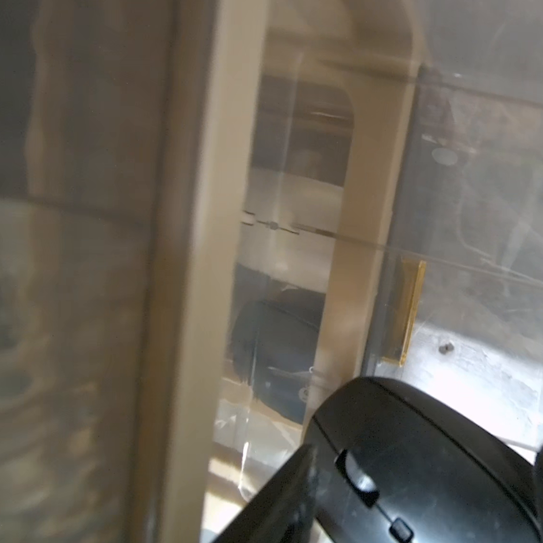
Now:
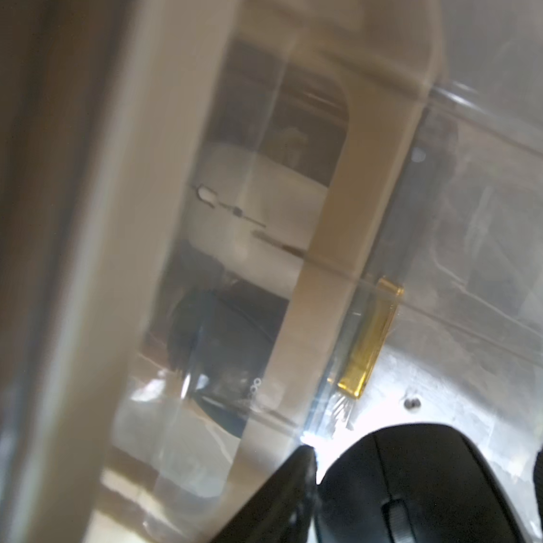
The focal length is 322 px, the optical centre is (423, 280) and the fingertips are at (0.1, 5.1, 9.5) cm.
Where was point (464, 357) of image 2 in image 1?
[504, 328]
